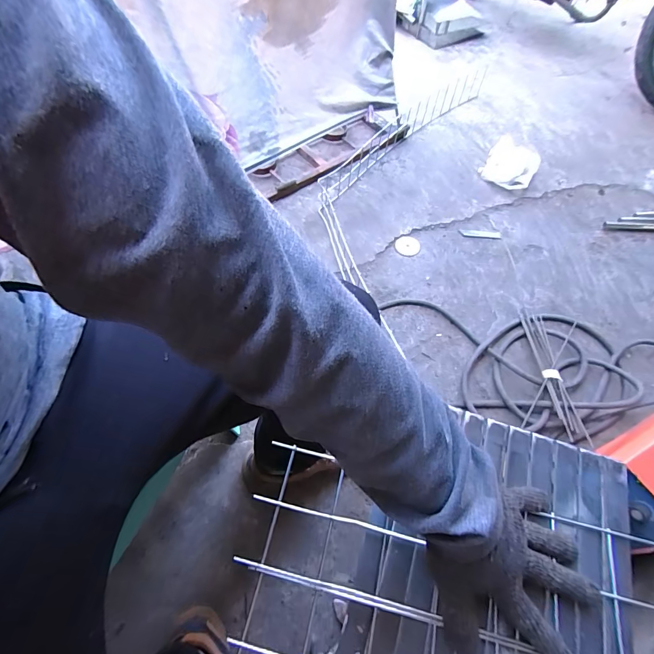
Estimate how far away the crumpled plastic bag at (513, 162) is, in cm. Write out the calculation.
Endpoints: (524, 144), (499, 187)
Physical size ≈ 16.6 cm
Size in the image = √((524 - 499)² + (187 - 144)²) = 50 px
Focal length ≈ 370 px
Distance from the camera = focal length · physical size / size in the image = 370 · 16.6 / 50 = 122.8 cm
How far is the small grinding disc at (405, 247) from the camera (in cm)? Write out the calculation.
Endpoints: (393, 246), (420, 246)
Physical size ≈ 7.9 cm
Size in the image = 420 - 393 = 27 px
Distance from the camera = focal length · physical size / size in the image = 370 · 7.9 / 27 = 108.3 cm
